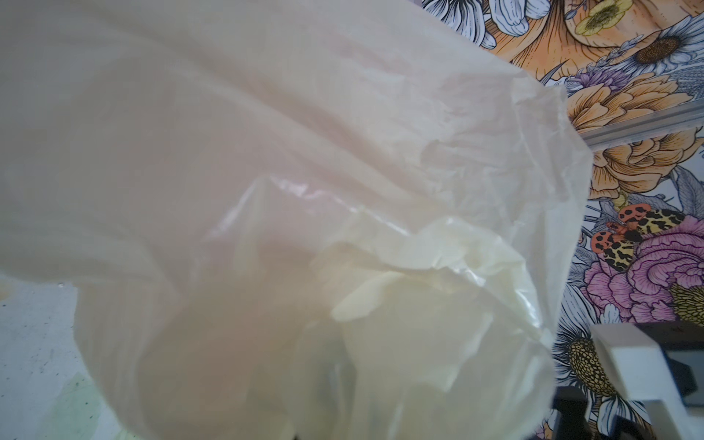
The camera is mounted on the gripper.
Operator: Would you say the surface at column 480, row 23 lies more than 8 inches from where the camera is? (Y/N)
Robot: Y
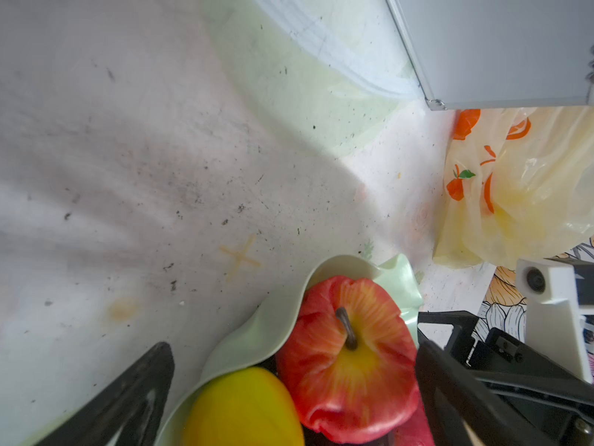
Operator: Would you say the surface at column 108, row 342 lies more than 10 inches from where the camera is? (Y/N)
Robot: N
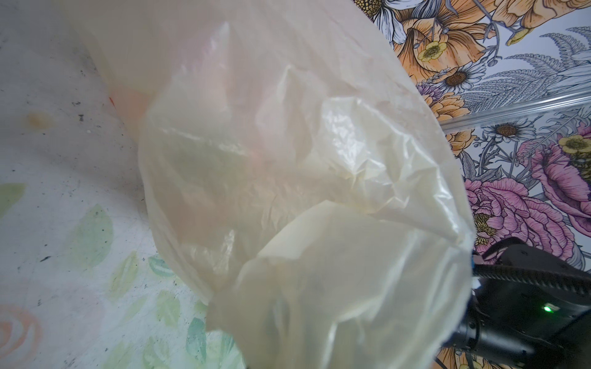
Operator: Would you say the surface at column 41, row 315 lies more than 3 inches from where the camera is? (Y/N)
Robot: Y
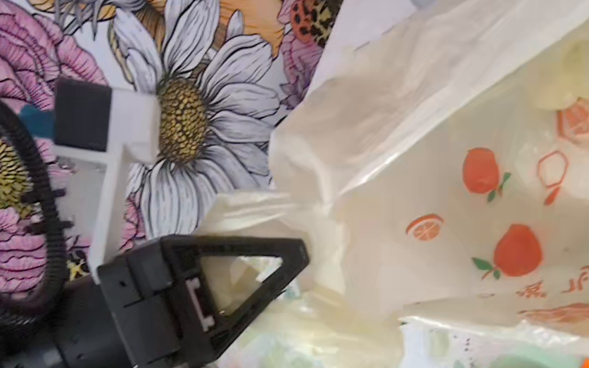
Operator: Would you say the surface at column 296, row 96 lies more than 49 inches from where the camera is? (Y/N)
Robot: N
